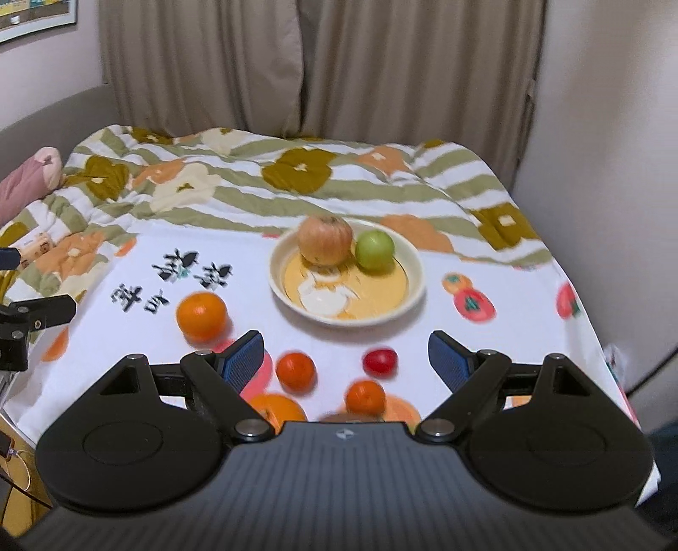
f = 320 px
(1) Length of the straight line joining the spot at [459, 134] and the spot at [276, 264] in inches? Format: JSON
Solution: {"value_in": 49.8}
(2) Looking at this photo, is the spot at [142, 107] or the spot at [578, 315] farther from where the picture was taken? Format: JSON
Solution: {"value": "spot at [142, 107]"}
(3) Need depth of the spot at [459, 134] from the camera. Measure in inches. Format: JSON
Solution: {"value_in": 51.9}
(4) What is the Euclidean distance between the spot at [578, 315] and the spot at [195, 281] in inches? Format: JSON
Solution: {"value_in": 20.3}
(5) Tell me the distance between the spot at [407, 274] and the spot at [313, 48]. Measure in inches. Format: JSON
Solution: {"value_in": 44.7}
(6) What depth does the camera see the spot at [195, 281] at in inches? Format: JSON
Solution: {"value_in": 15.4}
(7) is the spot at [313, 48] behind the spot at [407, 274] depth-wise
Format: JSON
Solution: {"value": true}
